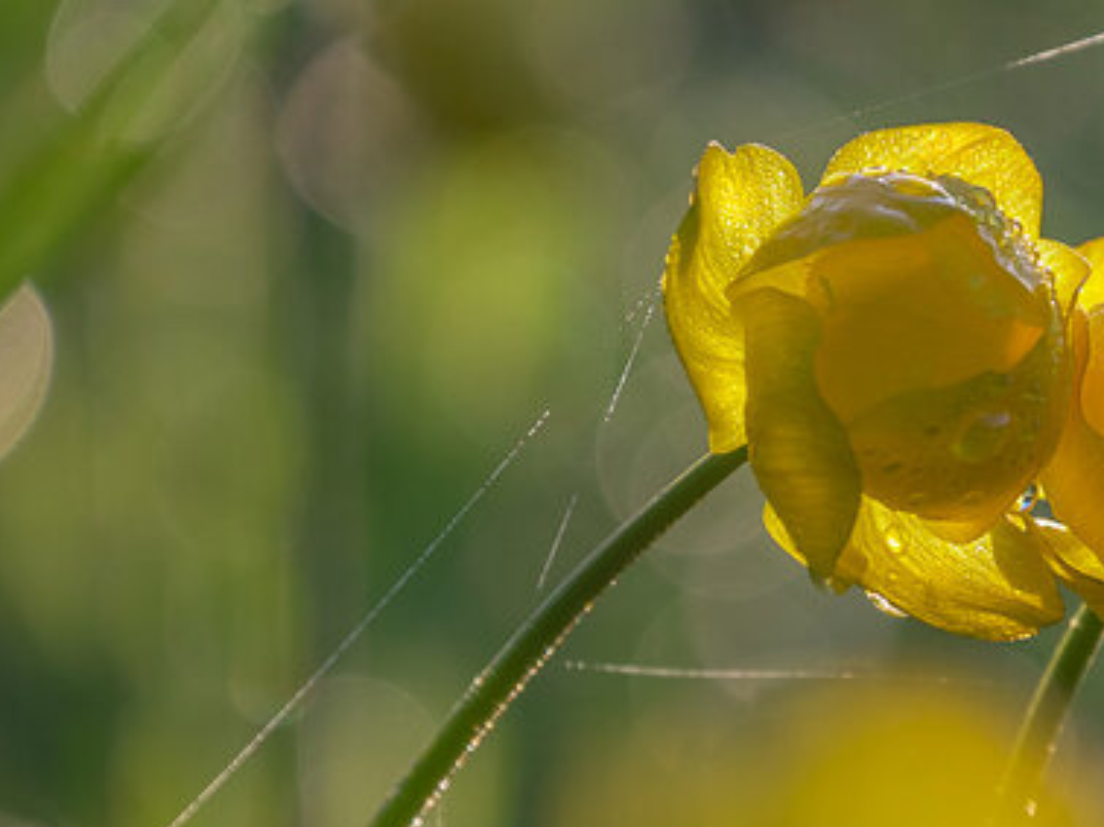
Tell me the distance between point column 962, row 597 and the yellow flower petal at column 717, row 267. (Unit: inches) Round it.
roughly 1 in
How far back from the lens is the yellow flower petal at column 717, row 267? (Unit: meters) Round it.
roughly 0.25 m
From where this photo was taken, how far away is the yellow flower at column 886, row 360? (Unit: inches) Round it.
roughly 9 in
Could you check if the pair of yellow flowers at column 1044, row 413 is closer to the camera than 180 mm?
nope
